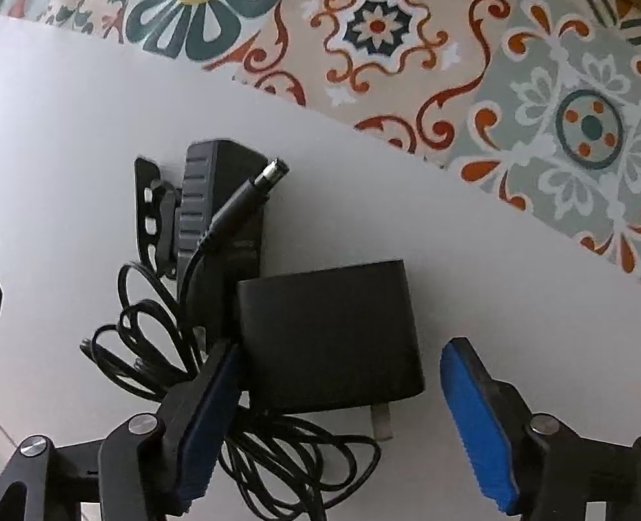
1. From point [431, 168], how far is the black square power adapter near [332, 333]? Answer in cm. Reply in plain English.
Close to 6.6 cm.
2. Distance of the longer black adapter brick near [197, 190] from the lens? Answer in cm. Reply in plain English.
I'd estimate 12.2 cm.
3. Which of these is closer to the viewer: point [432, 446] or the black square power adapter near [332, 333]? Reply in plain English.
It looks like the black square power adapter near [332, 333] is nearer.
4. what depth is point [304, 403] at
Answer in cm. Reply in plain English.
Estimated at 10.9 cm.
5. Point [304, 403] and the longer black adapter brick near [197, 190]: distance? Answer in cm. Reply in plain English.
That's roughly 7.3 cm.
6. How far is point [389, 27] to point [489, 4]? Answer in cm. Reply in plain English.
roughly 4.3 cm
